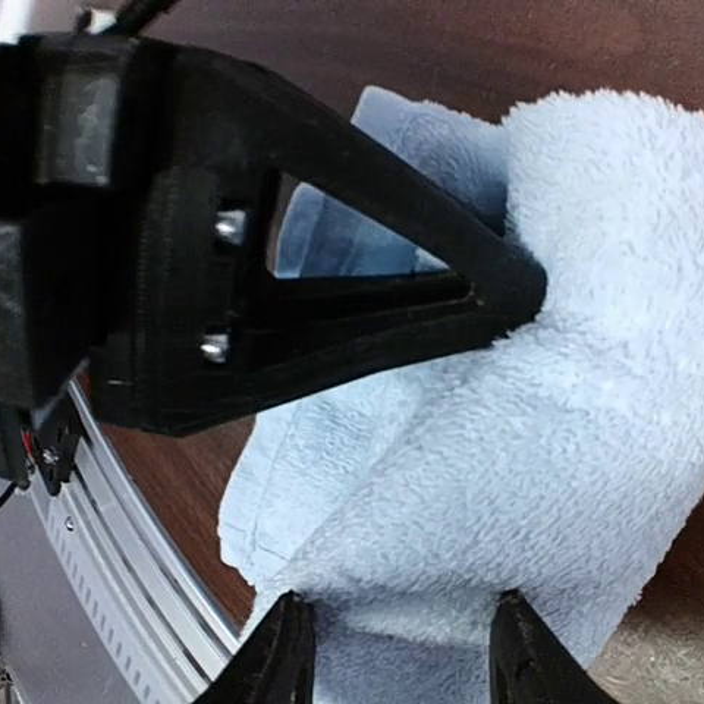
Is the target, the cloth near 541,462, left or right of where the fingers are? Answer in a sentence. The side of the gripper that the cloth near 541,462 is on is the right.
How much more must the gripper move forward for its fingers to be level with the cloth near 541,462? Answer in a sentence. To be level with the cloth near 541,462, the gripper must still advance 0.9cm.
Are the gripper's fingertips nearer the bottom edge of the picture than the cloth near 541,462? Yes.
